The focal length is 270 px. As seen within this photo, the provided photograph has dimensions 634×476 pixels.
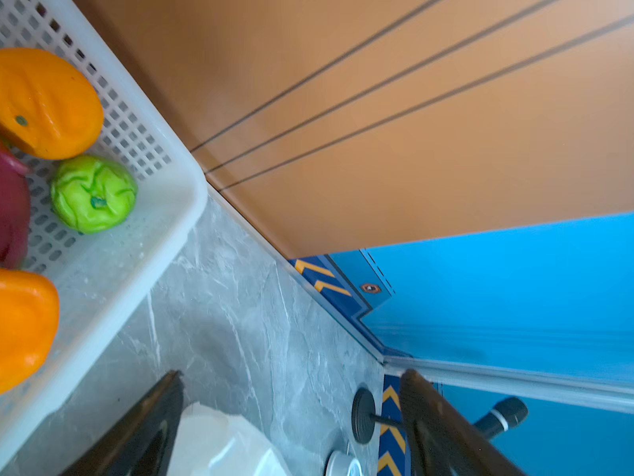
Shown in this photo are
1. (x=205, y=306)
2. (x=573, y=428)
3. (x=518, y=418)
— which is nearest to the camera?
(x=205, y=306)

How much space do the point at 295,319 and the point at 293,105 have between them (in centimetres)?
37.2

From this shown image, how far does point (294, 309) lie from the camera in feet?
1.729

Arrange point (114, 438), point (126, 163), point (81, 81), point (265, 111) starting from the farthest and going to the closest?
1. point (265, 111)
2. point (126, 163)
3. point (81, 81)
4. point (114, 438)

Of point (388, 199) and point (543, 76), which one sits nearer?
point (543, 76)

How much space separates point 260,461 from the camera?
25.3cm

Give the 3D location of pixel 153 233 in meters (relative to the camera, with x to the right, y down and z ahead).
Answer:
(-0.151, -0.004, 0.232)

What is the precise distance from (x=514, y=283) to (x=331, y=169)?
358 millimetres

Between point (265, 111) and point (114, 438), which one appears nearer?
point (114, 438)

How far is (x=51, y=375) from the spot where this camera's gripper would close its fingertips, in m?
0.169

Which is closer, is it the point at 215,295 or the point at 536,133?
the point at 536,133

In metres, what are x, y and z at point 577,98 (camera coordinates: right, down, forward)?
(0.213, -0.107, 0.239)

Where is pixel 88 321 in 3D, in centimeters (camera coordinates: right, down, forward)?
(-16.3, 5.5, 17.6)

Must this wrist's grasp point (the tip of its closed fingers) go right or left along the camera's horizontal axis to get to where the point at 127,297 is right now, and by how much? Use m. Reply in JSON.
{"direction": "left", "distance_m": 0.135}

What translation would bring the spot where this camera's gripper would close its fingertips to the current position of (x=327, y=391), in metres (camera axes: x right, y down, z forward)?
(0.029, 0.261, 0.492)

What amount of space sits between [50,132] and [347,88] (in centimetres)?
25.4

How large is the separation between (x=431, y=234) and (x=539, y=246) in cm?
13.3

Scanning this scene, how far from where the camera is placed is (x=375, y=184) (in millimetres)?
354

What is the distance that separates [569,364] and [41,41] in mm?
994

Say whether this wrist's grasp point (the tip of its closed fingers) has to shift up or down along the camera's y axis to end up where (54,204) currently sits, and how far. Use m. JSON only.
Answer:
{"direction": "up", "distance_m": 0.075}

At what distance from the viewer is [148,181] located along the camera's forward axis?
262mm

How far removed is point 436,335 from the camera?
27.79 inches

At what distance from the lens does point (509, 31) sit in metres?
0.211

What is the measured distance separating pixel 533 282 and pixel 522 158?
0.827ft

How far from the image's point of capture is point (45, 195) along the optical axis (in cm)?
22.7

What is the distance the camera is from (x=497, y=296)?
19.99 inches

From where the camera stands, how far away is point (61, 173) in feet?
0.653
